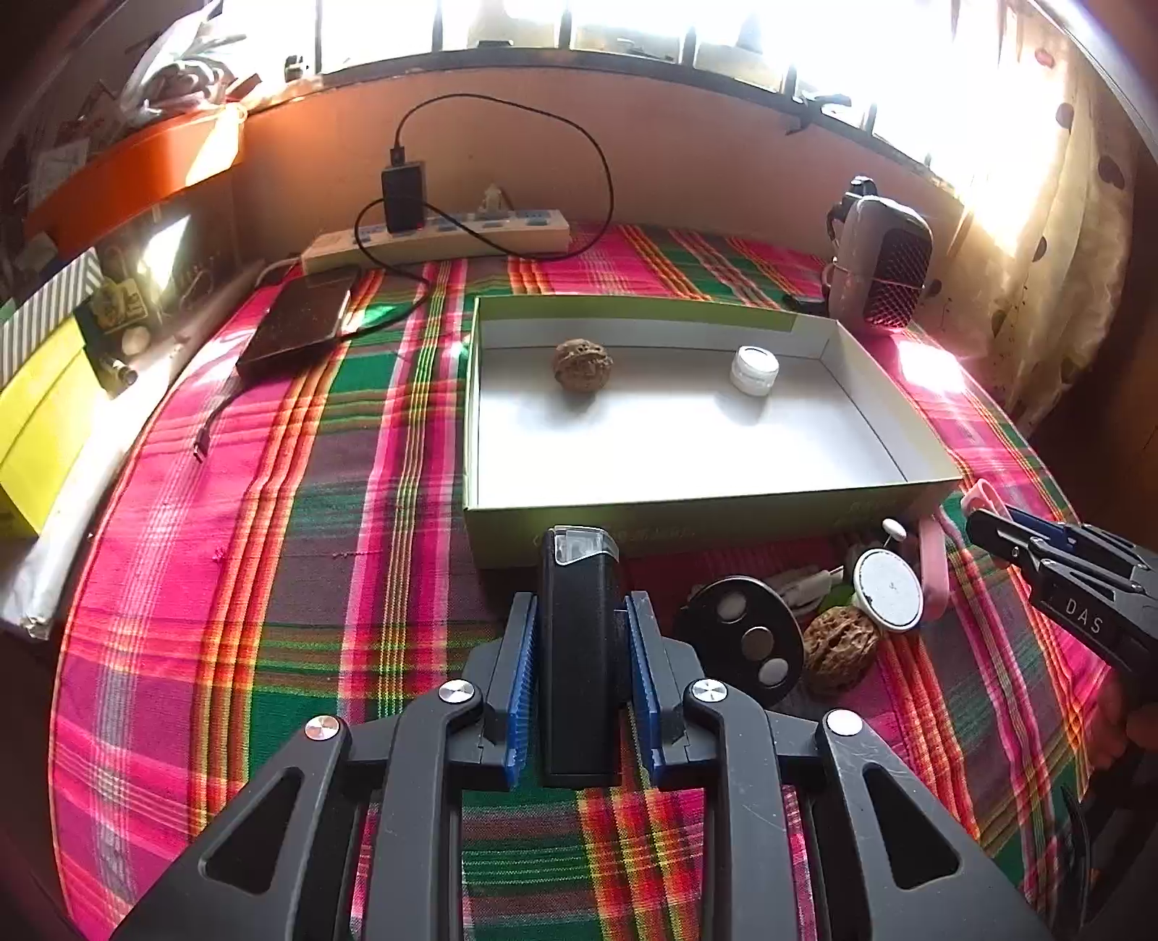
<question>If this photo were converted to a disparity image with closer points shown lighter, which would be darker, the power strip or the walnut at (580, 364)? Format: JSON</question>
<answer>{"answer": "the power strip"}</answer>
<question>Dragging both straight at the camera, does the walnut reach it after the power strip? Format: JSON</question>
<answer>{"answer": "no"}</answer>
